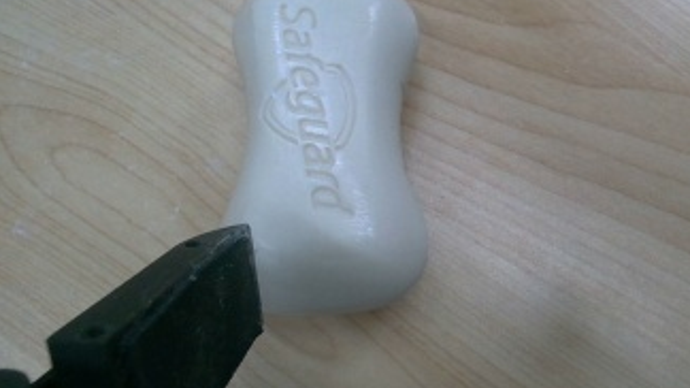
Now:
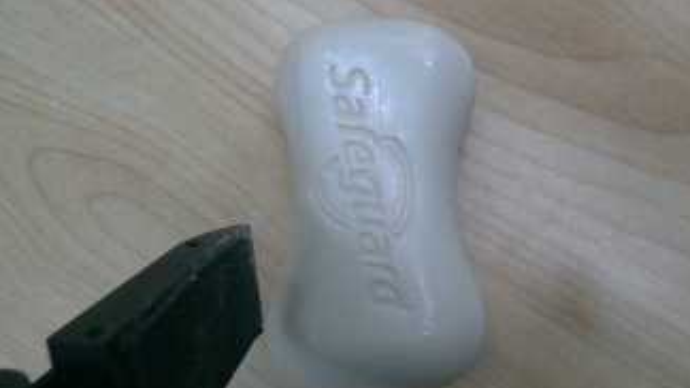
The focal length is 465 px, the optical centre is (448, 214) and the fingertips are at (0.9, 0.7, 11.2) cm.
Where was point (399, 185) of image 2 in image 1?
[341, 104]
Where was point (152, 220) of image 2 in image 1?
[112, 168]
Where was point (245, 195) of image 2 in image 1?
[205, 144]
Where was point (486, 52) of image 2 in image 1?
[432, 20]
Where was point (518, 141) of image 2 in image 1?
[463, 95]
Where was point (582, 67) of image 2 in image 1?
[520, 31]
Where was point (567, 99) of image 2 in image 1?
[507, 58]
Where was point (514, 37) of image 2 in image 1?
[458, 7]
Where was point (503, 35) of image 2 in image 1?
[448, 5]
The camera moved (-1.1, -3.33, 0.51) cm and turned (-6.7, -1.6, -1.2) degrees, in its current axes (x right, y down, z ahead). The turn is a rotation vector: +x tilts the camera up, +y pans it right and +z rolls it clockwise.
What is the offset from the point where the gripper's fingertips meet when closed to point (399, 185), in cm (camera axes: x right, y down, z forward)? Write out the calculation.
Same point in image 1: (341, 104)
Lens distortion: small
Corrected for the turn = (341, 104) rotated by (6.7, 1.6, 1.2) degrees = (354, 43)
Disparity in y = 43 − 185 = -142 px
Pixels from centre = 43 − 214 = -171 px
Depth = (focal length × move down − pixels from centre × move ahead) / disparity = (465 × (-3.33) − (-171) × 0.51) / (-142) = (-1548.45 − (-87.21)) / (-142) = -1461.24 / (-142) = 10.3 cm
Right of the camera = (x − centre x) × depth / focal length = (399 − 448) × 10.3 / 465 = -1.1 cm
Down from the camera = (y − centre y) × depth / focal length = (185 − 214) × 10.3 / 465 = -0.6 cm
Offset = (right, down, depth) − fingertips = (-1.1, -0.6, 10.3) − (0.9, 0.7, 11.2) = (-2.0, -1.3, -0.9) cm
Is that point where the fingertips would close? maybe
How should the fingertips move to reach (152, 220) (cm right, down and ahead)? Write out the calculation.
Same point in image 1: (112, 168)
Lens distortion: small
Corrected for the turn = (112, 168) rotated by (6.7, 1.6, 1.2) degrees = (127, 107)
Disparity in y = 107 − 220 = -113 px
Pixels from centre = 107 − 214 = -107 px
Depth = (focal length × move down − pixels from centre × move ahead) / disparity = (465 × (-3.33) − (-107) × 0.51) / (-113) = (-1548.45 − (-54.57)) / (-113) = -1493.88 / (-113) = 13.2 cm
Right of the camera = (x − centre x) × depth / focal length = (152 − 448) × 13.2 / 465 = -8.4 cm
Down from the camera = (y − centre y) × depth / focal length = (220 − 214) × 13.2 / 465 = 0.2 cm
Offset = (right, down, depth) − fingertips = (-8.4, 0.2, 13.2) − (0.9, 0.7, 11.2) = (-9.3, -0.5, 2.0) cm
Is that point where the fingertips would close? no
